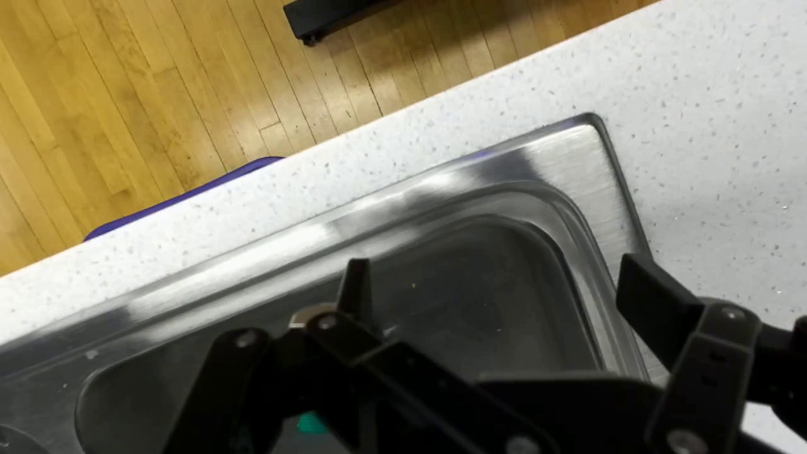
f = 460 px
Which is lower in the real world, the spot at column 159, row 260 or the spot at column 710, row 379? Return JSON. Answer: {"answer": "spot at column 159, row 260"}
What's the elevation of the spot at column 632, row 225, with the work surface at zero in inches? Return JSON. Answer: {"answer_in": 0.0}
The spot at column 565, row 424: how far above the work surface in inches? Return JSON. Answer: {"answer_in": 8.2}
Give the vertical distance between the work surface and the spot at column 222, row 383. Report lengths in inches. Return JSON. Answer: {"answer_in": 7.7}
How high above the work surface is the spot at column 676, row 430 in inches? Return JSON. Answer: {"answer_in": 8.6}
